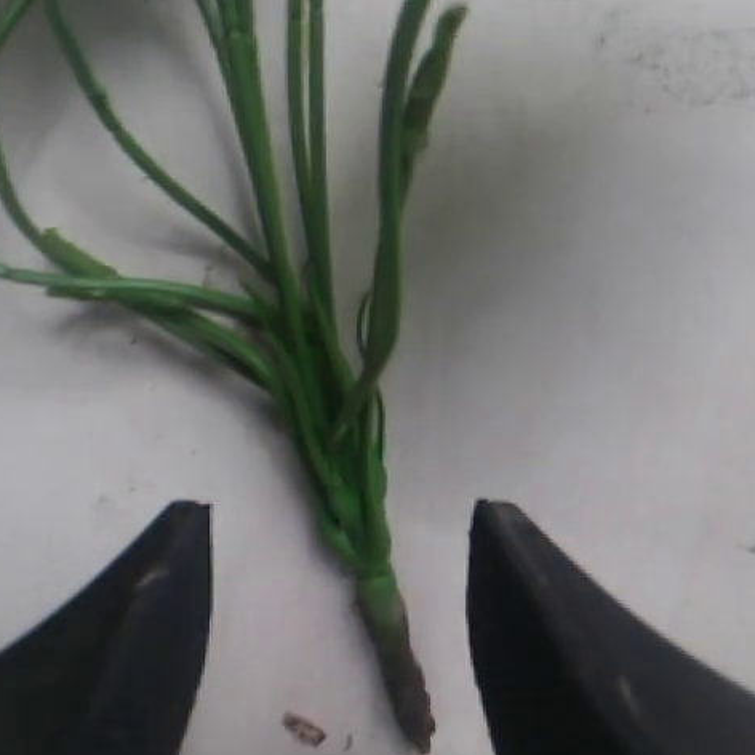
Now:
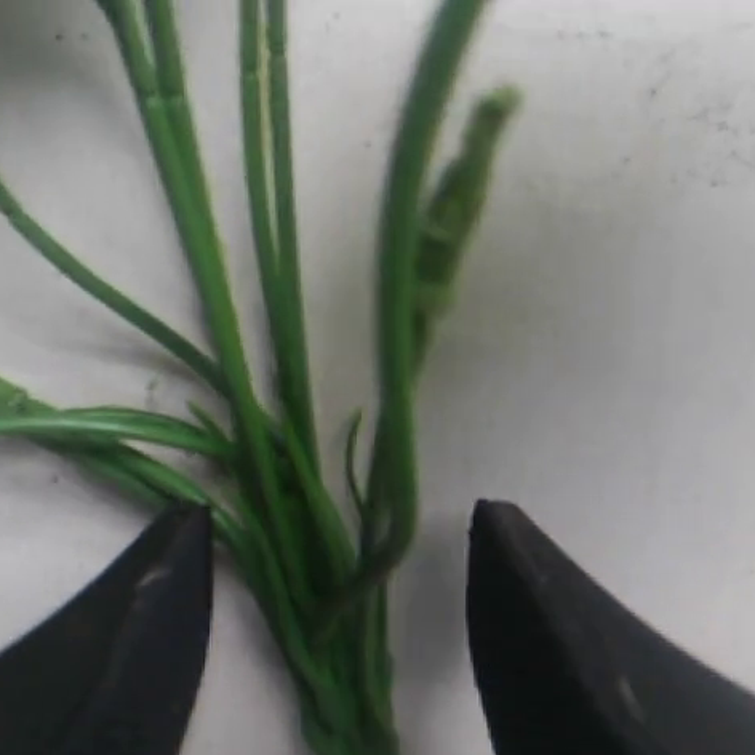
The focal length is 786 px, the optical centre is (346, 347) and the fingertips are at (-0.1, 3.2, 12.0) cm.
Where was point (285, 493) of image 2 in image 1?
[311, 345]
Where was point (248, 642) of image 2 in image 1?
[279, 470]
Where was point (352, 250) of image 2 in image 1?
[364, 165]
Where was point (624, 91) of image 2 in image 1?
[580, 40]
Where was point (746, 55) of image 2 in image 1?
[674, 12]
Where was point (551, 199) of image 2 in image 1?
[521, 118]
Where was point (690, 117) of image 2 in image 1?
[630, 60]
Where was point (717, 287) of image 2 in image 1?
[648, 190]
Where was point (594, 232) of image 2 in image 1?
[553, 146]
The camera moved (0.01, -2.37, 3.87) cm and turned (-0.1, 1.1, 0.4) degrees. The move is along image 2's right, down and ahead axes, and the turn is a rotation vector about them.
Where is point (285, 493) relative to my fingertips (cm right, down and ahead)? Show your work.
In image 1: (311, 345)
Lens distortion: small
With the camera's turn undone = (311, 345) rotated by (0.1, -1.1, -0.4) degrees = (296, 344)
Disparity in y = 344 - 493 = -149 px
Pixels from centre = 344 - 347 = -3 px
Depth = (focal length * move down - pixels from centre * move ahead) / disparity = (786 * (-2.37) - (-3) * 3.87) / (-149) = (-1862.82 - (-11.61)) / (-149) = -1851.21 / (-149) = 12.4 cm
Right of the camera = (x - centre x) * depth / focal length = (285 - 346) * 12.4 / 786 = -1.0 cm
Down from the camera = (y - centre y) * depth / focal length = (493 - 347) * 12.4 / 786 = 2.3 cm
From the fingertips = (right, down, depth) - fingertips = (-1.0, 2.3, 12.4) - (-0.1, 3.2, 12.0) = (-0.9, -0.9, 0.4) cm
Would closing now pinch that exact spot? maybe
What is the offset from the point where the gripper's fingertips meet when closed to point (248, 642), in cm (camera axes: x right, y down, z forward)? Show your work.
In image 1: (279, 470)
Lens distortion: small
With the camera's turn undone = (279, 470) rotated by (0.1, -1.1, -0.4) degrees = (265, 469)
Disparity in y = 469 - 642 = -173 px
Pixels from centre = 469 - 347 = 122 px
Depth = (focal length * move down - pixels from centre * move ahead) / disparity = (786 * (-2.37) - 122 * 3.87) / (-173) = (-1862.82 - 472.14) / (-173) = -2334.96 / (-173) = 13.5 cm
Right of the camera = (x - centre x) * depth / focal length = (248 - 346) * 13.5 / 786 = -1.7 cm
Down from the camera = (y - centre y) * depth / focal length = (642 - 347) * 13.5 / 786 = 5.1 cm
From the fingertips = (right, down, depth) - fingertips = (-1.7, 5.1, 13.5) - (-0.1, 3.2, 12.0) = (-1.6, 1.9, 1.5) cm
Would closing now pinch that exact spot? no
